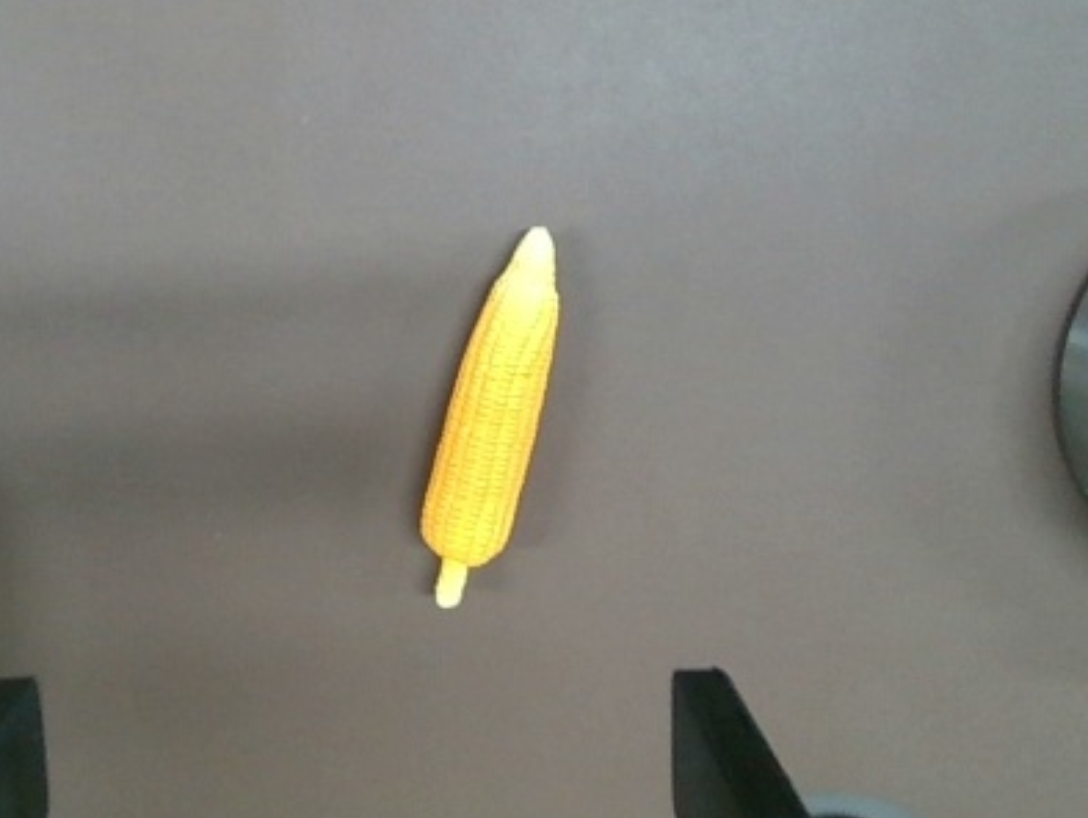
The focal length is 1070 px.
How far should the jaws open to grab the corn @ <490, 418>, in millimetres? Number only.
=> 49
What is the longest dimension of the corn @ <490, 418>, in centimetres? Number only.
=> 21.8
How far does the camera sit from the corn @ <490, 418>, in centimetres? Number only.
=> 55.2
